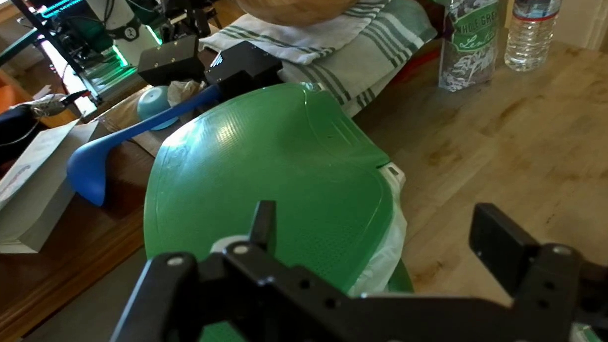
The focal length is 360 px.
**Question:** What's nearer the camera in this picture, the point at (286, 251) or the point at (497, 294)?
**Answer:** the point at (286, 251)

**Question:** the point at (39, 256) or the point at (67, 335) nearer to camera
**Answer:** the point at (39, 256)

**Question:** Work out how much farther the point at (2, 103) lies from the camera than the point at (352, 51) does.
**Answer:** 65.8 inches

